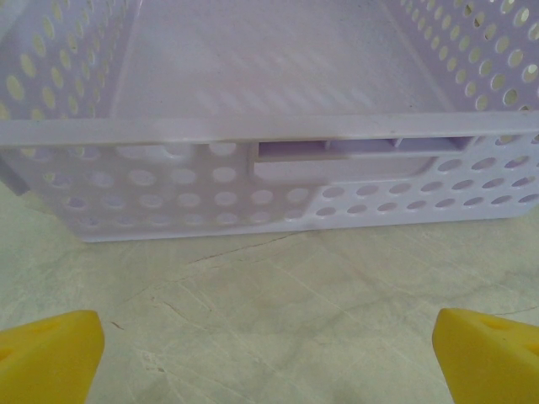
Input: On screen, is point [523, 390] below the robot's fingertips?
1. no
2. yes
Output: 2
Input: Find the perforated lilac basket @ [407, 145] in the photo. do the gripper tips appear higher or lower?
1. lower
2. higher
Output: 1
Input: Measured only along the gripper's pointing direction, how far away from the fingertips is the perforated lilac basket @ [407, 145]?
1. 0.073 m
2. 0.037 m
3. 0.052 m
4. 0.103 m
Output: 2
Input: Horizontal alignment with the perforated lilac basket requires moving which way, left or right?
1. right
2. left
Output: 1
